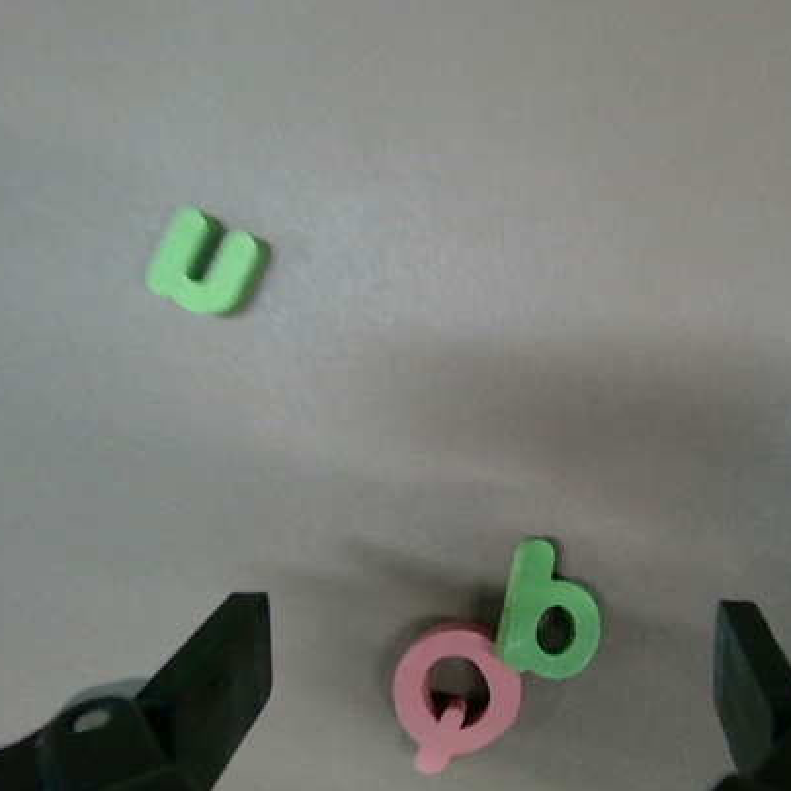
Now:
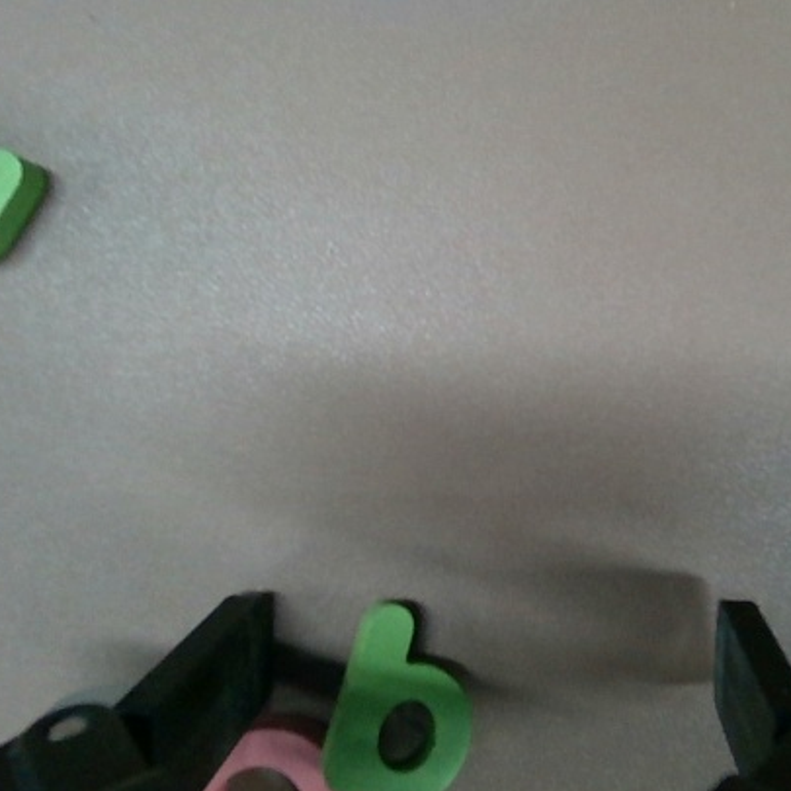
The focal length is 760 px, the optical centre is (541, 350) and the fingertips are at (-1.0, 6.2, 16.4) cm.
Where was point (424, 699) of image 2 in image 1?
[565, 605]
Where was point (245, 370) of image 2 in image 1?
[415, 377]
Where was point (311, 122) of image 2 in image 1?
[450, 189]
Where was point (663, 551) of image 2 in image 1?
[732, 492]
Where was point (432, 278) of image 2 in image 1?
[546, 297]
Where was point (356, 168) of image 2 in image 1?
[485, 221]
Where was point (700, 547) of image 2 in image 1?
[760, 488]
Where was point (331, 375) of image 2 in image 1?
[476, 377]
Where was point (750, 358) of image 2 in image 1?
out of view
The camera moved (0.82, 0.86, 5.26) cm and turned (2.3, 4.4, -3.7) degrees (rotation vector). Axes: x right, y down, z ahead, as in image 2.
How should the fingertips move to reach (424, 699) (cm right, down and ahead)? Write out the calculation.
Match in image 1: (565, 605)
Lens distortion: small
Without the rotation = (565, 605) rotated by (-2.3, -4.4, 3.7) degrees = (489, 639)
Disparity in x = 489 − 424 = 65 px
Pixels from centre = 489 − 541 = -52 px
Depth = (focal length × move right − pixels from centre × move ahead) ÷ disparity = (760 × 0.82 − (-52) × 5.26) ÷ 65 = (623.2 − (-273.52)) ÷ 65 = 896.72 ÷ 65 = 13.8 cm
Right of the camera = (x − centre x) × depth ÷ focal length = (424 − 541) × 13.8 ÷ 760 = -2.1 cm
Down from the camera = (y − centre y) × depth ÷ focal length = (699 − 350) × 13.8 ÷ 760 = 6.3 cm
From the fingertips = (right, down, depth) − fingertips = (-2.1, 6.3, 13.8) − (-1.0, 6.2, 16.4) = (-1.1, 0.1, -2.6) cm
Would the fingertips close on that exact spot? maybe
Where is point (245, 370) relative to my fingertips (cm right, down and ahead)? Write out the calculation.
Match in image 1: (415, 377)
Lens distortion: small
Without the rotation = (415, 377) rotated by (-2.3, -4.4, 3.7) degrees = (351, 398)
Disparity in x = 351 − 245 = 106 px
Pixels from centre = 351 − 541 = -190 px
Depth = (focal length × move right − pixels from centre × move ahead) ÷ disparity = (760 × 0.82 − (-190) × 5.26) ÷ 106 = (623.2 − (-999.4)) ÷ 106 = 1622.6 ÷ 106 = 15.3 cm
Right of the camera = (x − centre x) × depth ÷ focal length = (245 − 541) × 15.3 ÷ 760 = -6.0 cm
Down from the camera = (y − centre y) × depth ÷ focal length = (370 − 350) × 15.3 ÷ 760 = 0.4 cm
From the fingertips = (right, down, depth) − fingertips = (-6.0, 0.4, 15.3) − (-1.0, 6.2, 16.4) = (-5.0, -5.8, -1.1) cm
Would the fingertips close on that exact spot? no
